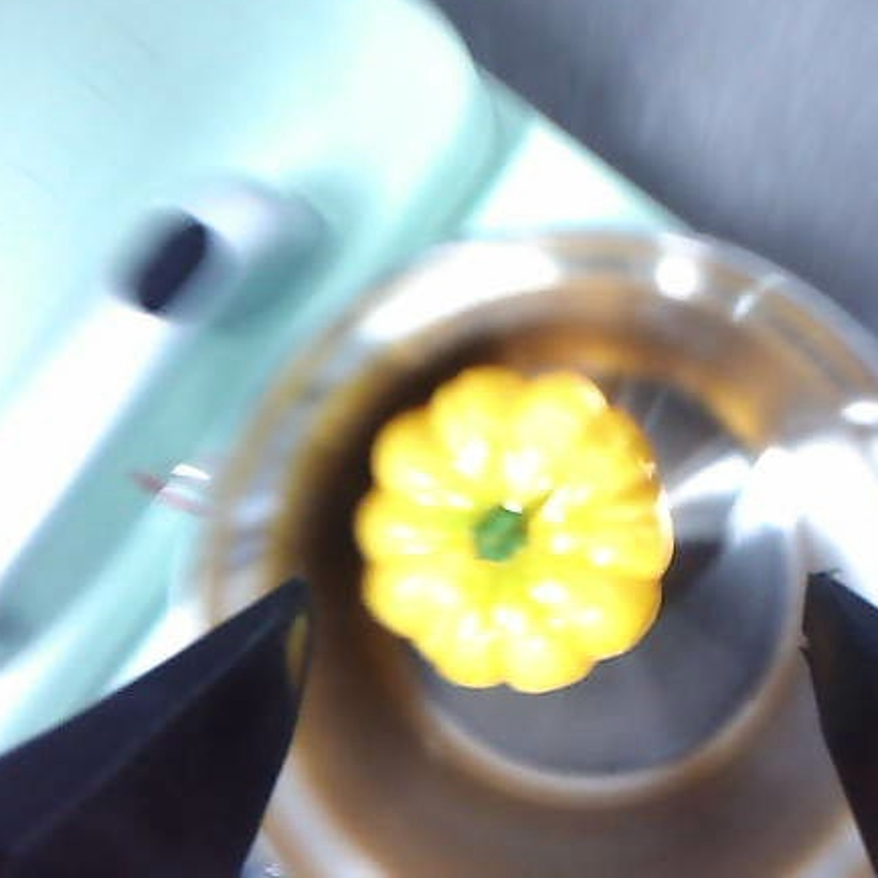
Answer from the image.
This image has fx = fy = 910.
range to the pumpkin at (512, 551) from gripper tips	9 cm
